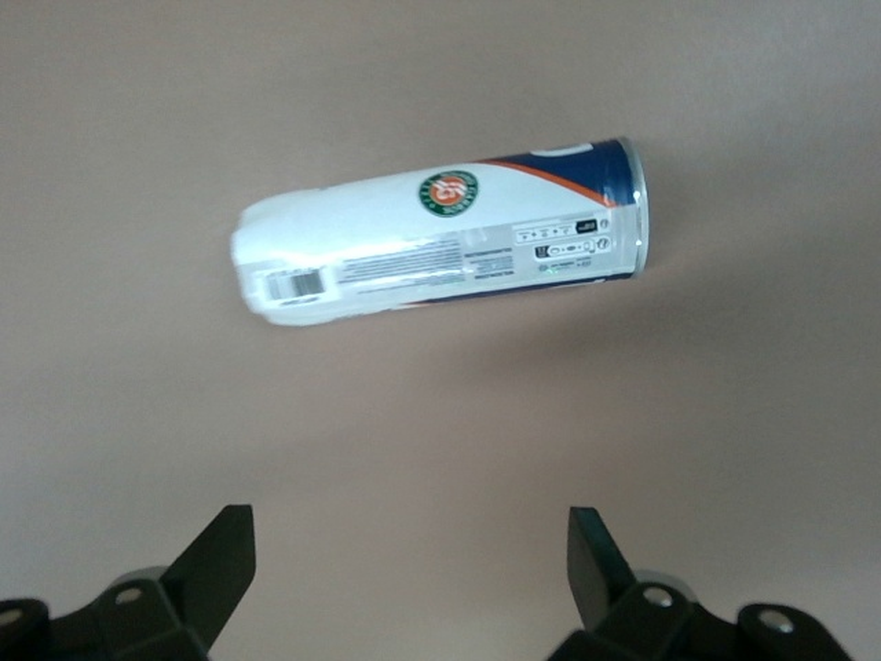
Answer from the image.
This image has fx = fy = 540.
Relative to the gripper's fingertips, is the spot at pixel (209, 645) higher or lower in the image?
lower
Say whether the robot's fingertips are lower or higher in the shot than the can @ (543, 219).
lower
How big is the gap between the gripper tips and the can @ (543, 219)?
16.1 cm
